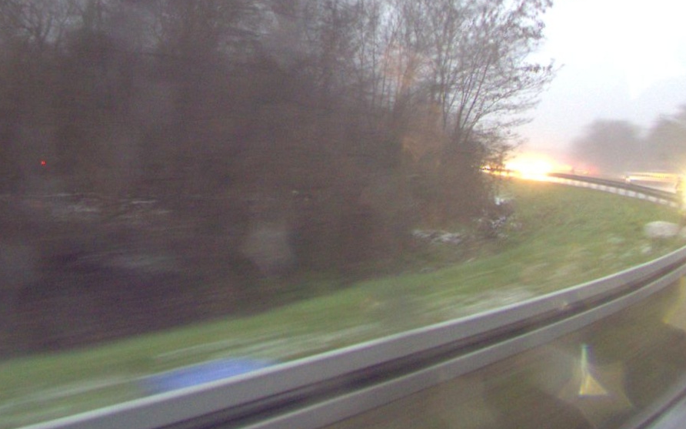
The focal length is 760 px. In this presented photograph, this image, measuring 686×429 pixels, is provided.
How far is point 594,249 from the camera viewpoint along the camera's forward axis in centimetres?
1080

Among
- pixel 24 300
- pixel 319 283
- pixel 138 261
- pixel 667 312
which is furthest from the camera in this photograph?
pixel 319 283

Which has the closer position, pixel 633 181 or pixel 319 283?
pixel 319 283

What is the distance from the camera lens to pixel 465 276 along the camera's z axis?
8.00 metres

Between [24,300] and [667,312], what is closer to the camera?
[667,312]

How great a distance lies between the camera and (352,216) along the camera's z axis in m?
15.7

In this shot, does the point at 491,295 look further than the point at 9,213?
No

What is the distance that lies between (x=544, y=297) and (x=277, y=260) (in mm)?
7754

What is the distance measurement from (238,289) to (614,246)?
5.50 metres

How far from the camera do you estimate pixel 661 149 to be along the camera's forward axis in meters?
10.6

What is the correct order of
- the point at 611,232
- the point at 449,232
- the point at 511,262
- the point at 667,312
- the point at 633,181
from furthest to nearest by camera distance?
the point at 633,181
the point at 449,232
the point at 611,232
the point at 511,262
the point at 667,312

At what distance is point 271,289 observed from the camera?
41.3 feet

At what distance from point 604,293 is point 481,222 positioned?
22145 mm

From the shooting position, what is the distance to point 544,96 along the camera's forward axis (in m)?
36.9

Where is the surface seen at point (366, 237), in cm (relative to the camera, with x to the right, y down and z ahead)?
(46, 50, 1779)

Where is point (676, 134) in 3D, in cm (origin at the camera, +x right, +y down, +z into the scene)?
(411, -101, 1077)

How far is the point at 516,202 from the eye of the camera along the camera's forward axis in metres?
38.5

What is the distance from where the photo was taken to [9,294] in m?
9.64

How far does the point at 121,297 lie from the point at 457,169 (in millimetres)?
19548

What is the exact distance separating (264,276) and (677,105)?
633 centimetres

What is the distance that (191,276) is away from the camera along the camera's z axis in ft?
40.8

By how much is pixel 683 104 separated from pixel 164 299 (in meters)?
7.36

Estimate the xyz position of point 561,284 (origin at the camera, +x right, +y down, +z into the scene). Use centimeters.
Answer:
(208, 65, 820)
